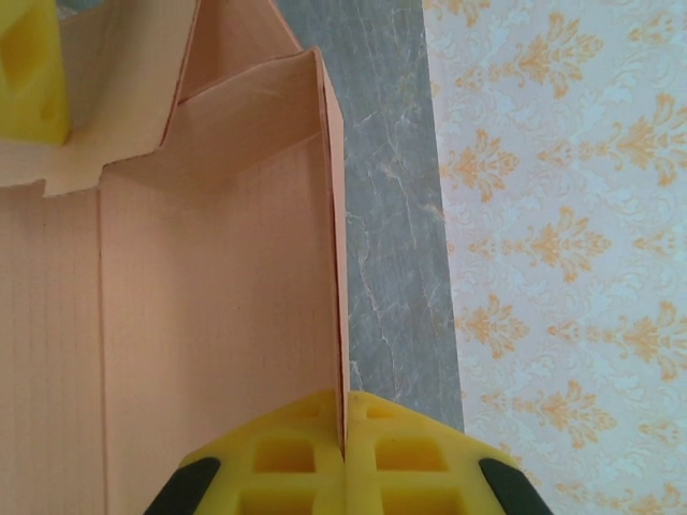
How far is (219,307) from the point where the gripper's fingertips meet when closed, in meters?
0.07

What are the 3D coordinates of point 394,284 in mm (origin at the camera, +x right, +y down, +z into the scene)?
(34, 23, 310)

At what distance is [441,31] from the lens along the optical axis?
354 mm

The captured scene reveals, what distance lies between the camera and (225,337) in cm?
13.8

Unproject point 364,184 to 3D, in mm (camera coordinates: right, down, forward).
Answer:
(11, -47, 282)

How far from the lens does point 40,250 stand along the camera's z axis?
136 mm

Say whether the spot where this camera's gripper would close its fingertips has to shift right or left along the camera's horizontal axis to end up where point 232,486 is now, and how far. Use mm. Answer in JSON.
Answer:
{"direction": "left", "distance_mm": 16}

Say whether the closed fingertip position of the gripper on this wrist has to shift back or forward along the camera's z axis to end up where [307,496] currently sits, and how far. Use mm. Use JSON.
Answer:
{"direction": "back", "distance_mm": 36}

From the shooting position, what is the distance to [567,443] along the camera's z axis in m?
0.36

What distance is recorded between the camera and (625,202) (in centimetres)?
30.1

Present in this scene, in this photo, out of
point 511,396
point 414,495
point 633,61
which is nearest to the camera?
point 414,495

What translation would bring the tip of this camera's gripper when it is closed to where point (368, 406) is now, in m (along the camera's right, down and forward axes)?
(0.004, -0.005, -0.011)

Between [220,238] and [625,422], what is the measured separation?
1.150ft

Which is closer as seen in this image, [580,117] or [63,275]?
[63,275]

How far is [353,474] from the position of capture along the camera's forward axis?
6.0 centimetres

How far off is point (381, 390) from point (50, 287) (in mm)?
215

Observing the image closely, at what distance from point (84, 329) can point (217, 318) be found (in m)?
0.05

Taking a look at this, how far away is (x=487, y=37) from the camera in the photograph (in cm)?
33.4

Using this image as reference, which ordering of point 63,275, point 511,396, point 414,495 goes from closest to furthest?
point 414,495 < point 63,275 < point 511,396

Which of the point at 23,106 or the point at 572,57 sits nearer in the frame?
the point at 23,106

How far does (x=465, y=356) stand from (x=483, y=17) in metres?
0.29

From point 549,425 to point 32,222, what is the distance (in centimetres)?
39.4

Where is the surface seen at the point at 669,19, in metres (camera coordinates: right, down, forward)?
(0.207, -0.151, 0.269)

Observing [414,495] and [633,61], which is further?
[633,61]

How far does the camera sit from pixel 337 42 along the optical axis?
261 millimetres

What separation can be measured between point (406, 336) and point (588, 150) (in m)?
0.19

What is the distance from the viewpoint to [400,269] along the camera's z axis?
1.041 ft
